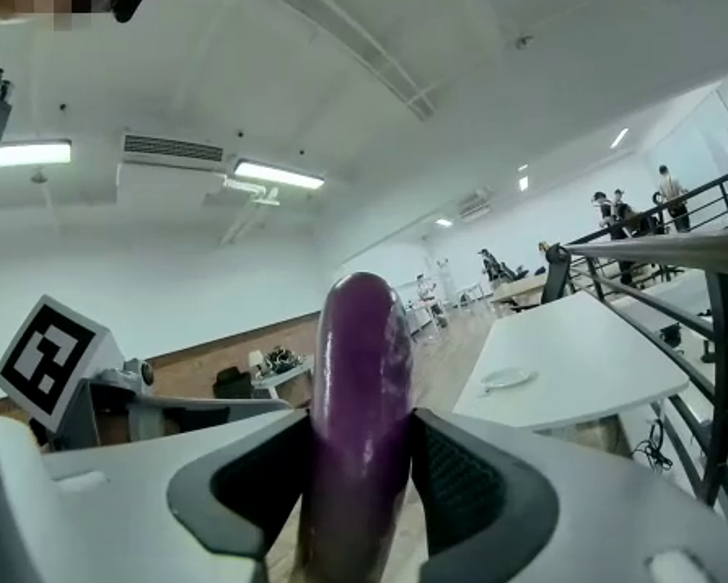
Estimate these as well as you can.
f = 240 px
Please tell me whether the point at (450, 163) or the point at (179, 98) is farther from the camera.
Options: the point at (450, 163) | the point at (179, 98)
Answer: the point at (450, 163)
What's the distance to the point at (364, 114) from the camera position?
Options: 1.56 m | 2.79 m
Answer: 2.79 m
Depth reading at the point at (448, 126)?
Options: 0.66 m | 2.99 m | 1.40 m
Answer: 2.99 m
